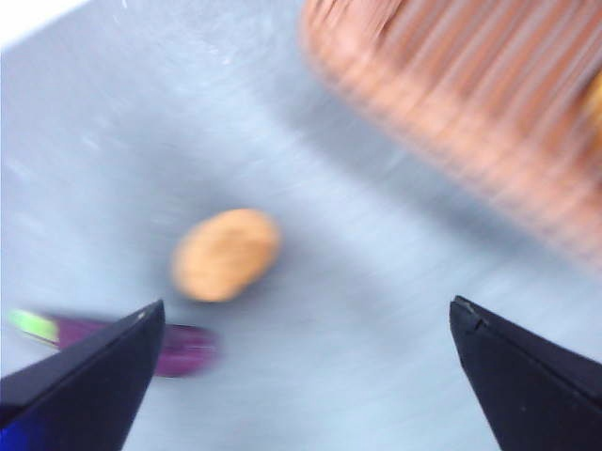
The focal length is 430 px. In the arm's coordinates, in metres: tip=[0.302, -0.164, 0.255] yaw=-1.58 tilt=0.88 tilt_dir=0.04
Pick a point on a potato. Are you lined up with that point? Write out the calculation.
Potato: pixel (227, 254)
Where the gripper would land if lowered straight down: (328, 408)
Error right in the image ≈ -0.078 m
Error up in the image ≈ 0.111 m
Image right, in the arm's axes = (cos(yaw), sin(yaw)) = (cos(-1.58), sin(-1.58)) = (-0.009, -1.000)
Image up, in the arm's axes = (-sin(yaw), cos(yaw)) = (1.000, -0.009)
Move = error right * image right + error up * image up = -0.078 * (-0.009, -1.000) + 0.111 * (1.000, -0.009) = (0.112, 0.077) m
Goal = tip + move = (0.302, -0.164) + (0.112, 0.077) = (0.414, -0.087) m
Distance to move = sqrt(0.112^2 + 0.077^2) = 0.136 m
Lined up (within 0.02 m)? 0.136 >= 0.02, so no
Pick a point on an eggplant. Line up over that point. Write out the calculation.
Eggplant: pixel (182, 349)
Where the gripper would land if lowered straight down: (328, 408)
Error right in the image ≈ -0.111 m
Error up in the image ≈ 0.039 m
Image right, in the arm's axes = (cos(yaw), sin(yaw)) = (cos(-1.58), sin(-1.58)) = (-0.009, -1.000)
Image up, in the arm's axes = (-sin(yaw), cos(yaw)) = (1.000, -0.009)
Move = error right * image right + error up * image up = -0.111 * (-0.009, -1.000) + 0.039 * (1.000, -0.009) = (0.040, 0.111) m
Goal = tip + move = (0.302, -0.164) + (0.040, 0.111) = (0.342, -0.053) m
Distance to move = sqrt(0.040^2 + 0.111^2) = 0.118 m
Lined up already (within 0.02 m)? 0.118 >= 0.02, so no
